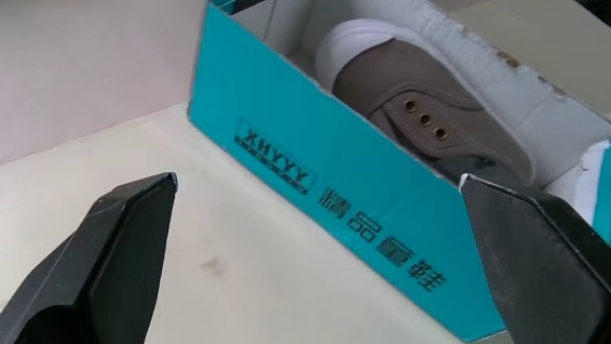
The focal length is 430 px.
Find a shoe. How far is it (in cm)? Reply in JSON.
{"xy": [382, 68], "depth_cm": 26.2}
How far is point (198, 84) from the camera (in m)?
0.246
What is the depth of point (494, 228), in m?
0.089
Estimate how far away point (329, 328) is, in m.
0.219
